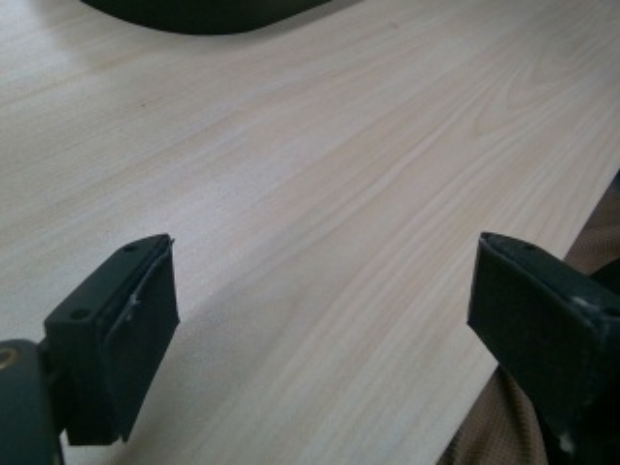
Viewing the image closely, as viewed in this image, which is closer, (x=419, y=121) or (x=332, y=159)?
(x=332, y=159)

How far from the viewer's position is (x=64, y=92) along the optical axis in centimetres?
15.4

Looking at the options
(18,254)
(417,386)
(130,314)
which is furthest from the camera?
(417,386)

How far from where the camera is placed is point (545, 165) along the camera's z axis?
0.236m

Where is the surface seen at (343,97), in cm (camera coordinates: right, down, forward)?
(1.6, -6.5, 20.6)

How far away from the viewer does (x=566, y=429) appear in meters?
0.075

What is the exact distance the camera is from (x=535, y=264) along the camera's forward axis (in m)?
0.085

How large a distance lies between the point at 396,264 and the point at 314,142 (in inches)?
2.50

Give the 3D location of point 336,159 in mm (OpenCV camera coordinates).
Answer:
(11, -32, 186)

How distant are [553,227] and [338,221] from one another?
117 mm

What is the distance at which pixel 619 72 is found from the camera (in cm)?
32.1

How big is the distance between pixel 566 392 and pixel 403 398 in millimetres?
80

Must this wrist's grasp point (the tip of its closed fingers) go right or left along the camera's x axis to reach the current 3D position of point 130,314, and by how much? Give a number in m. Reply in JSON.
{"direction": "left", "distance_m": 0.033}

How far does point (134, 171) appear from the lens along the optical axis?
150 millimetres

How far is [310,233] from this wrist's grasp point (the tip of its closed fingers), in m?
0.051

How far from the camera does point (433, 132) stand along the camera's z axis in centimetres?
21.7

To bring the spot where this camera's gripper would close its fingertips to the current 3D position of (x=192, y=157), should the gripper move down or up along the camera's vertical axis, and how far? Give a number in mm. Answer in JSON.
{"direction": "up", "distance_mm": 37}

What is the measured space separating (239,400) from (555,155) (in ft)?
0.714

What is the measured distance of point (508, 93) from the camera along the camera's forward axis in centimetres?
25.7

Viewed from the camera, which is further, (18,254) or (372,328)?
(372,328)

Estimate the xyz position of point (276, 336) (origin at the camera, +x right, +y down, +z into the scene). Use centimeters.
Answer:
(-1.2, 3.5, 14.1)

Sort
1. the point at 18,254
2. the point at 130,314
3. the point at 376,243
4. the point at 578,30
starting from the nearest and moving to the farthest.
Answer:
1. the point at 130,314
2. the point at 18,254
3. the point at 376,243
4. the point at 578,30

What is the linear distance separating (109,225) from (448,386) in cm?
13.2

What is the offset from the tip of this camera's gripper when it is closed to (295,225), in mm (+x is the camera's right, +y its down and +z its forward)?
(-8, -10, 49)

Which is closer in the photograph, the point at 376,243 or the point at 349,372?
the point at 349,372

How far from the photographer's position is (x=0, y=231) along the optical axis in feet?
0.409

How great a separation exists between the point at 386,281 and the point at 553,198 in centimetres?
11.9
